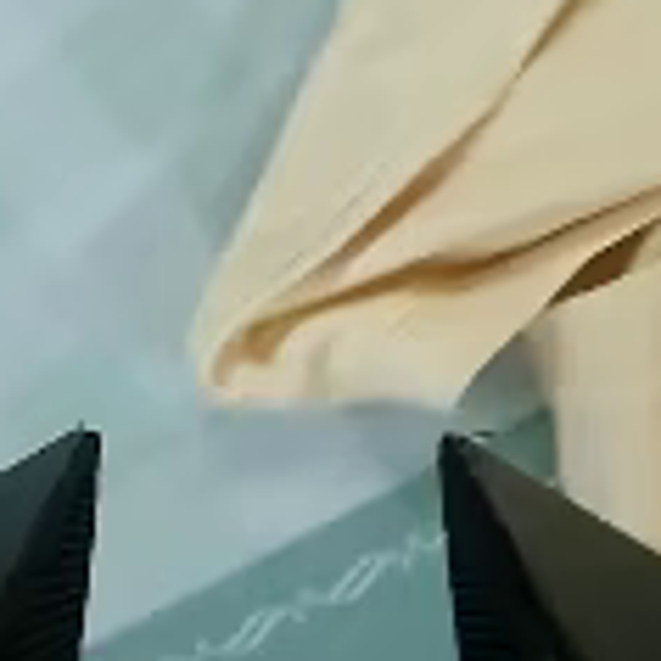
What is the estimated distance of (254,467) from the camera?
1.204 feet

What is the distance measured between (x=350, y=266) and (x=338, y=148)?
30mm

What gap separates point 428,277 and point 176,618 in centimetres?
12.0

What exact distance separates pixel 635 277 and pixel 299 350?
88mm

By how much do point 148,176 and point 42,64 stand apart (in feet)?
0.135

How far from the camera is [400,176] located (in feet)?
1.115

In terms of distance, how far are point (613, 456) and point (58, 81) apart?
0.174 metres

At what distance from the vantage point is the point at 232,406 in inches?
14.34

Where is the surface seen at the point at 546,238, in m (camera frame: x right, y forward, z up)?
(0.055, 0.344, 0.024)

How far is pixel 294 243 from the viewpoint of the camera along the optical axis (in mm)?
349

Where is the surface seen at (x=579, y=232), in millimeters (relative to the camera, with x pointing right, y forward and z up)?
(63, 341, 25)

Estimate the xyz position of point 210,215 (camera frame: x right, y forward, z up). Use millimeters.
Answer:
(-32, 355, 30)

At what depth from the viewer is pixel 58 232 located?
36.0 centimetres

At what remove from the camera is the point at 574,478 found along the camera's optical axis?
0.349 metres

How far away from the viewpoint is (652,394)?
34.2 centimetres

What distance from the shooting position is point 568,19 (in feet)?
1.099

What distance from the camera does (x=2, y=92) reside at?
35.5cm

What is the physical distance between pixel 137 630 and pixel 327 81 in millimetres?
162
